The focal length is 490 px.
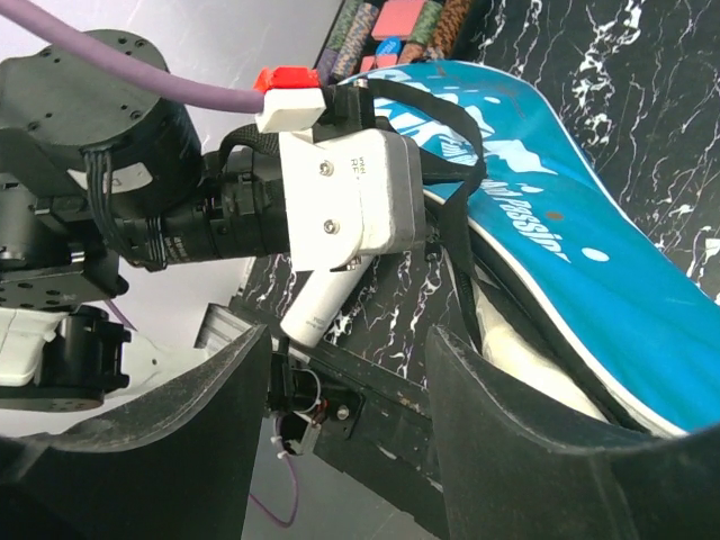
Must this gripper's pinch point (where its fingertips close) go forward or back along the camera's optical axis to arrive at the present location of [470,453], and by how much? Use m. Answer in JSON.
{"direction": "back", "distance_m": 0.056}

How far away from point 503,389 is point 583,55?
26.09 inches

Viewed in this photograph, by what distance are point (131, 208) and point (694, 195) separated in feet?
1.779

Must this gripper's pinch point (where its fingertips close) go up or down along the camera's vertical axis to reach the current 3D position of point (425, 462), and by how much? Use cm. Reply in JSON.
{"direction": "down", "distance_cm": 22.3}

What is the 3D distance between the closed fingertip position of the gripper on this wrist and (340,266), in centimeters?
2.9

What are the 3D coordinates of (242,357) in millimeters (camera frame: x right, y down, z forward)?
(-27, 20, 112)

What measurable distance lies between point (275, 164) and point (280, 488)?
64.3 centimetres

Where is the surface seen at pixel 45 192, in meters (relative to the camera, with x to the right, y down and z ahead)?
(-0.136, -0.033, 0.207)

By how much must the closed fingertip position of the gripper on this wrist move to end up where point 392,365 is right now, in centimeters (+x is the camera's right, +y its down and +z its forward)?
(4.8, 11.1, 53.0)

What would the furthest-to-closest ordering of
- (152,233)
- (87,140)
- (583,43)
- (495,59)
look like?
(495,59), (583,43), (152,233), (87,140)

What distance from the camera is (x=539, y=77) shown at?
0.656 metres

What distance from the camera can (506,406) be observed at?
0.085 metres

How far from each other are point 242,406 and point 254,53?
89.5 centimetres

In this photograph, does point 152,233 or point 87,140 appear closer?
point 87,140

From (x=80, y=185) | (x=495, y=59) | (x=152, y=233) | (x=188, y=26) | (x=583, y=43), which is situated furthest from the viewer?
(x=188, y=26)

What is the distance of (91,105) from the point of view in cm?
17.1

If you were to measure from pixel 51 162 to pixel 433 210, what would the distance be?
179mm

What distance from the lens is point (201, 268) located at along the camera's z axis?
0.915 meters

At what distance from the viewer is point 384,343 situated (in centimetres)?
69.5

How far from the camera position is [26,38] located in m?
0.637

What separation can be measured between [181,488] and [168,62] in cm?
84.1

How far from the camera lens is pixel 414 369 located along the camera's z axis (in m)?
0.656

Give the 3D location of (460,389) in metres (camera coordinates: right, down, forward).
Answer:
(0.021, 0.025, 0.102)

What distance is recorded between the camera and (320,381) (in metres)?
0.716

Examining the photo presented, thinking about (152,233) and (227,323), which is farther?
(227,323)

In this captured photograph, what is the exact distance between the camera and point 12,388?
15.24 inches

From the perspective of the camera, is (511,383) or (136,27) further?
(136,27)
